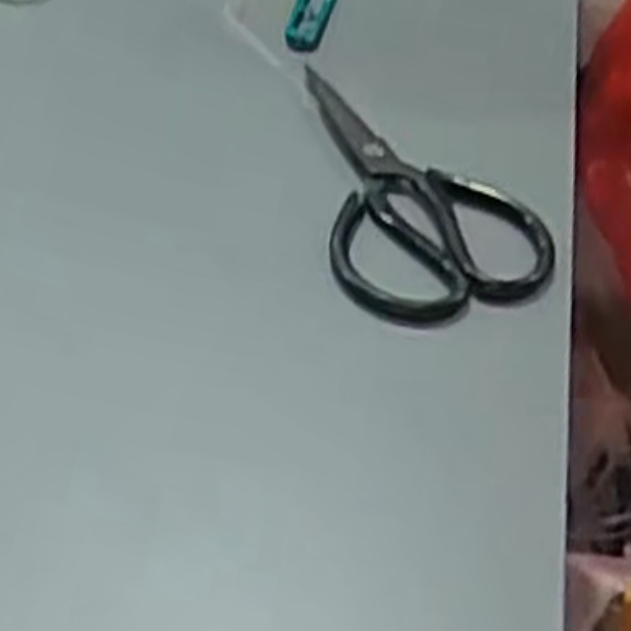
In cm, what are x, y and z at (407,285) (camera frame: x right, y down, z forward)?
(4.8, -1.5, 67.1)

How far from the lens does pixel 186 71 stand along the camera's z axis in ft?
2.761

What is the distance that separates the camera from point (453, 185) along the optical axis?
737mm

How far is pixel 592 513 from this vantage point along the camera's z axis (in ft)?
3.357

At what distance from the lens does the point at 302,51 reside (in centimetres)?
87.2

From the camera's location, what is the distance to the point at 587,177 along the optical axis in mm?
944

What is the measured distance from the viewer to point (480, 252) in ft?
2.281

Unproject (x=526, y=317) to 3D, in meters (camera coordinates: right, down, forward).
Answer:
(0.112, 0.001, 0.692)

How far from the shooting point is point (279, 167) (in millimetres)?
770

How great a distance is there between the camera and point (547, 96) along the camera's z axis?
0.966m

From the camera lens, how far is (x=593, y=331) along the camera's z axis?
3.350ft

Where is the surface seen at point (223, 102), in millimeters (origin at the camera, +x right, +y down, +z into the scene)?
(-57, -131, 818)
